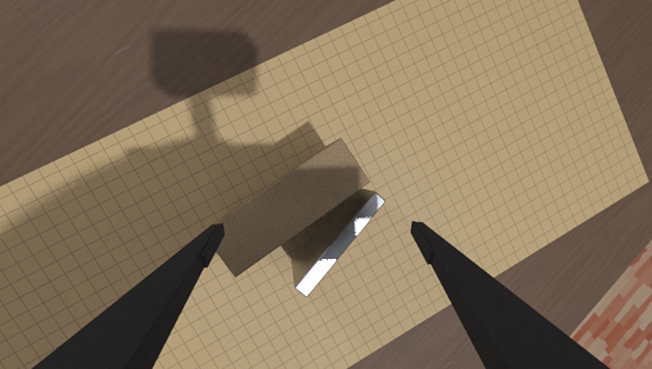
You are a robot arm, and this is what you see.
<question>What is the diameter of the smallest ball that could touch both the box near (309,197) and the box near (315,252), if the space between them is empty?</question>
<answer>8 mm</answer>
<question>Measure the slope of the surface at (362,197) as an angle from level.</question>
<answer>90 degrees</answer>
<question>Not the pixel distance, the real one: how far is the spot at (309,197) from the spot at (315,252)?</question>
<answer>47 mm</answer>
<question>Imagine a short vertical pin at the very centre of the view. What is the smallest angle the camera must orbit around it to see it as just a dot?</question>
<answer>9 degrees</answer>
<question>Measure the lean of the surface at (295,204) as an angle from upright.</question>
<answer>90 degrees</answer>
